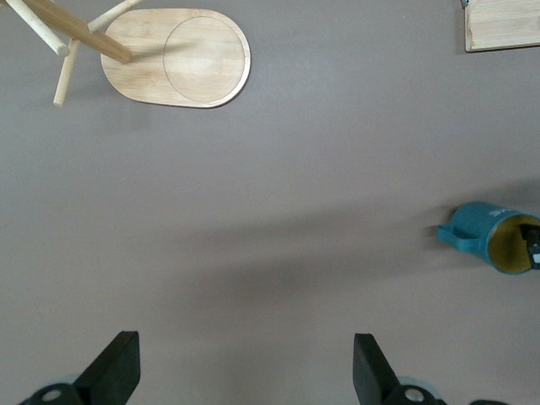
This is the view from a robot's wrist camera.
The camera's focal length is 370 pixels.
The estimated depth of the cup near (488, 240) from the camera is 45.1 centimetres.
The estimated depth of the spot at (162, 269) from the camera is 59.4 centimetres.
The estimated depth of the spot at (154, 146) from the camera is 56.0 centimetres.
